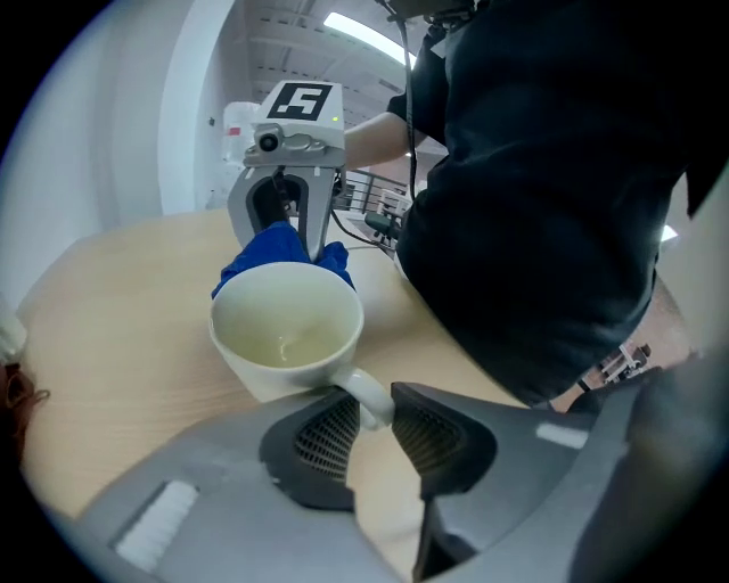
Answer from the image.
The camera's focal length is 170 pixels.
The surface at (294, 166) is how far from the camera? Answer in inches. roughly 5.4 inches
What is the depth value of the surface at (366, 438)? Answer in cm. roughly 12.0 centimeters
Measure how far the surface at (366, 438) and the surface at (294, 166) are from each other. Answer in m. roughly 0.258 meters
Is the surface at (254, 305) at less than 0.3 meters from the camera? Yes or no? yes
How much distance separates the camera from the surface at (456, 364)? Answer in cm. roughly 21.1 centimeters
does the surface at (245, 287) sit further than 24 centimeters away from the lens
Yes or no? no
